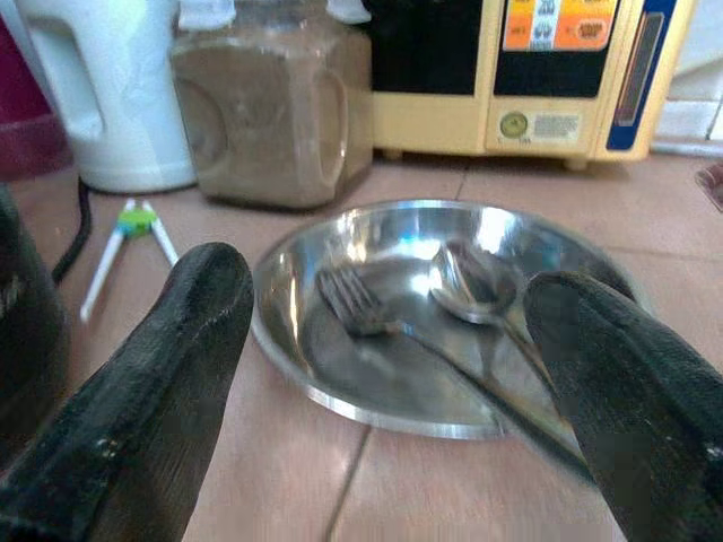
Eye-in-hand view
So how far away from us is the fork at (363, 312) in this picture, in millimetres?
approximately 216 millimetres
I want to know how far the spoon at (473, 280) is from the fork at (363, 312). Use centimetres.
approximately 5.6 centimetres
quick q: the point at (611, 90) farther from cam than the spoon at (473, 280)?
yep
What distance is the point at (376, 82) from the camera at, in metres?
approximately 0.353 metres
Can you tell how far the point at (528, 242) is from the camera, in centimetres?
approximately 23.6 centimetres
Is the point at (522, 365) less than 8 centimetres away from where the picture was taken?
nope
